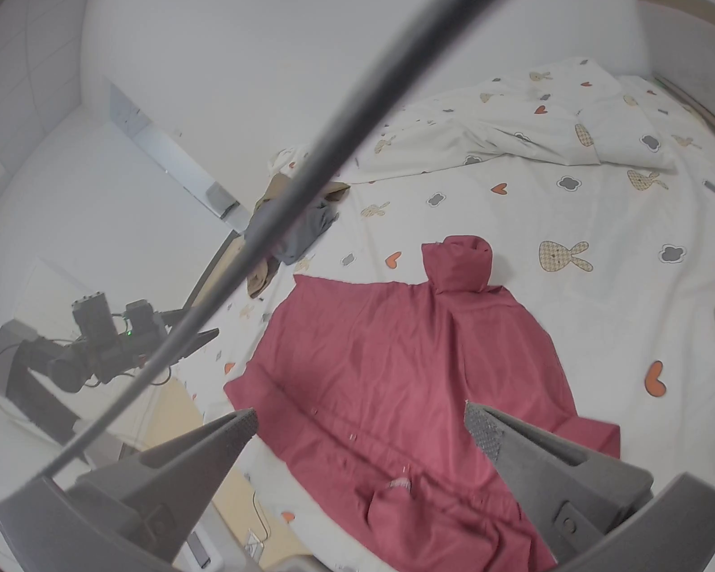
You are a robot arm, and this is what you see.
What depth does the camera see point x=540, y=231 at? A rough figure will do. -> 31 cm
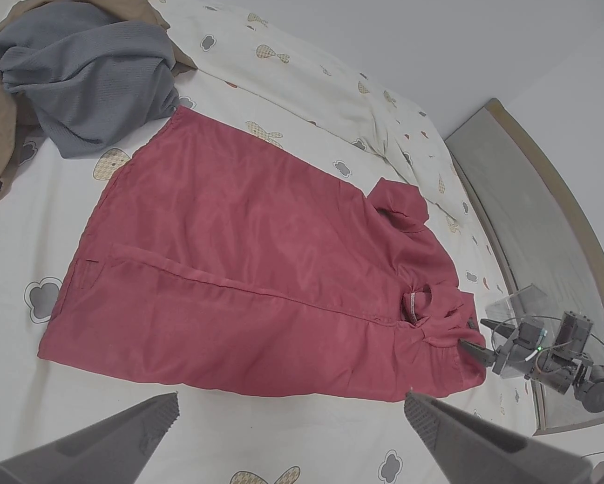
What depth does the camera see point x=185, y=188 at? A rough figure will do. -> 28 cm
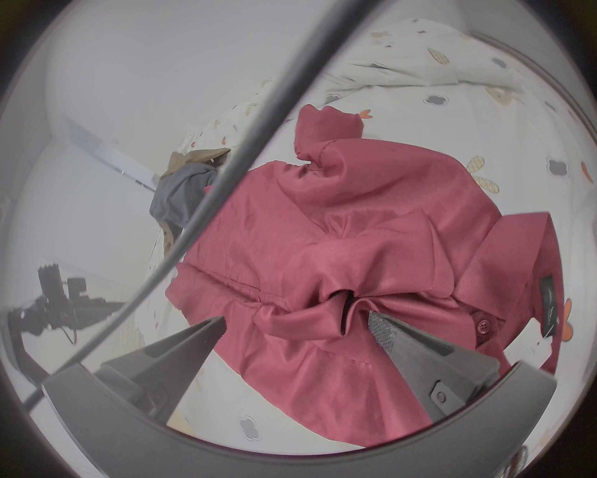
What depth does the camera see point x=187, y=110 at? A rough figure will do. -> 81 cm
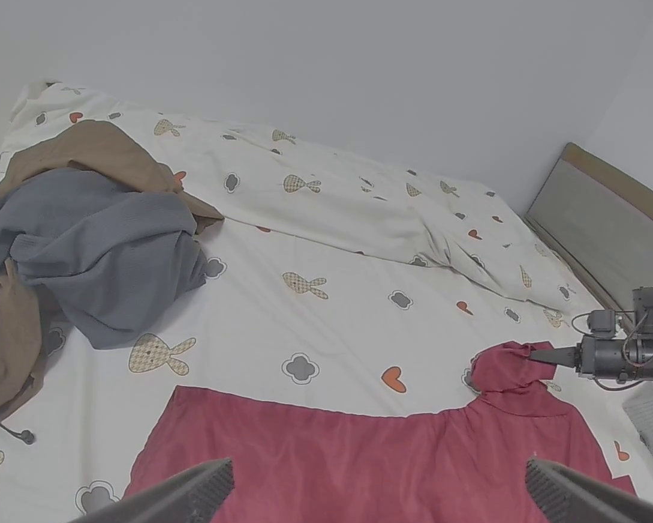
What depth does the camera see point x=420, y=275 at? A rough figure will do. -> 64 cm
